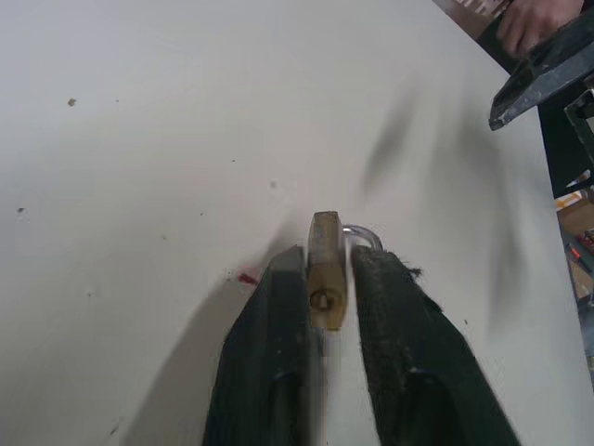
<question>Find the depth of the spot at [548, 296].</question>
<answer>0.211 m</answer>
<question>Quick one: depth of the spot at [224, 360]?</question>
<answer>0.065 m</answer>
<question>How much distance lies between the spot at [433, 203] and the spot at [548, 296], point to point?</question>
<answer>0.091 m</answer>
